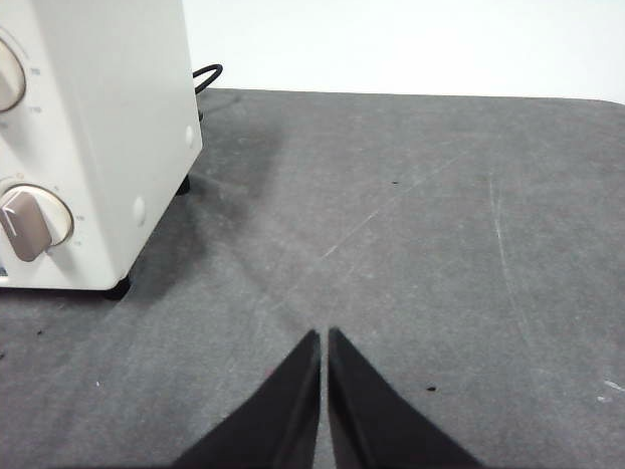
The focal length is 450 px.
is the knobs at column 27, row 222 behind the spot at pixel column 394, row 163 depth-wise
Write 1 for yes and 0 for no.
0

Tell me the distance between the spot at pixel column 37, row 25 and the knobs at column 27, row 222. I need it in cm.
about 9 centimetres

Determine the additional camera distance of the spot at pixel column 362, row 176 over the spot at pixel column 519, row 376. I need it in cm.
about 20 centimetres

Now find how far the spot at pixel column 543, row 248 is from the spot at pixel column 519, row 376. I need it in cm.
about 14 centimetres

I'm trying to tell which is farther from the camera, the spot at pixel column 37, row 25 or the spot at pixel column 94, row 223.
the spot at pixel column 94, row 223

Estimate how far from the lens the spot at pixel column 85, row 309 is. I need it in cm.
about 29 centimetres

Now find how far the spot at pixel column 85, row 309 is from the spot at pixel column 394, row 163. I need it in cm.
about 32 centimetres

Report the depth value at the spot at pixel column 543, row 248. I need it in cm.
about 36 centimetres

